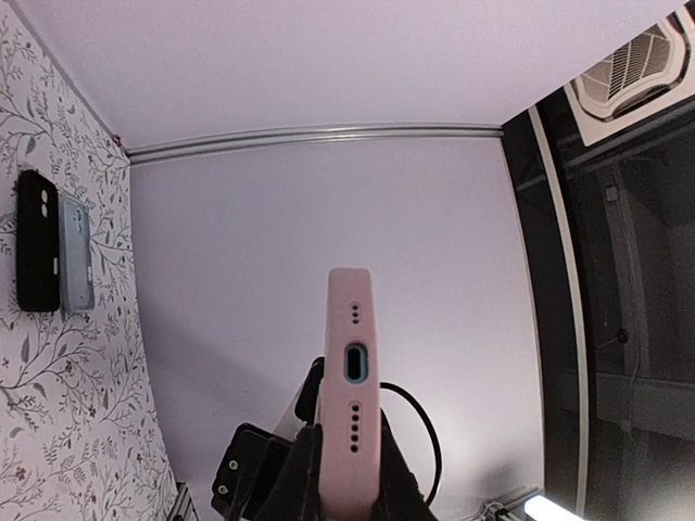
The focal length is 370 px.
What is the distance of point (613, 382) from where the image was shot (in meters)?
1.903

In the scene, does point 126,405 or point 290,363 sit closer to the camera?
point 126,405

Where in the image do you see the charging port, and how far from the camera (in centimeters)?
(350,369), 8.4 centimeters

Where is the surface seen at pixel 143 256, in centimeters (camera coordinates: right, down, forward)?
(-42.2, 0.2, 70.4)

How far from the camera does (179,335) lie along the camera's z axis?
27.55 inches

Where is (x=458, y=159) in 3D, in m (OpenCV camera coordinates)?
(0.296, -0.250, 0.907)

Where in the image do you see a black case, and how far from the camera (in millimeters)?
[39, 241], 315 millimeters

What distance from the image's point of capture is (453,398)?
0.817 meters

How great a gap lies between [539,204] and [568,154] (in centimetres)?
46.7

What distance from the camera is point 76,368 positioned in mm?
362

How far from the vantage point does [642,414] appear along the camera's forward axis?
64.20 inches

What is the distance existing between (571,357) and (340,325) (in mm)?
2812

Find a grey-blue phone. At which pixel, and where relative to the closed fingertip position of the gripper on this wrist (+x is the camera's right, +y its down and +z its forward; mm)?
[76,252], offset (-359, -56, 314)

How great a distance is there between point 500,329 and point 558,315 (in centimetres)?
188.9

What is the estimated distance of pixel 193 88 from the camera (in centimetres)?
54.2

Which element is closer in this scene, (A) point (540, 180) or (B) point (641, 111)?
(B) point (641, 111)

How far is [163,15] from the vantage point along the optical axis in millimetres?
359

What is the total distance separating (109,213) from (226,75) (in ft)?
1.004

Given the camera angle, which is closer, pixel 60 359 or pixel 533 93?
pixel 60 359

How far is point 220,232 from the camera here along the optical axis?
75.0 centimetres
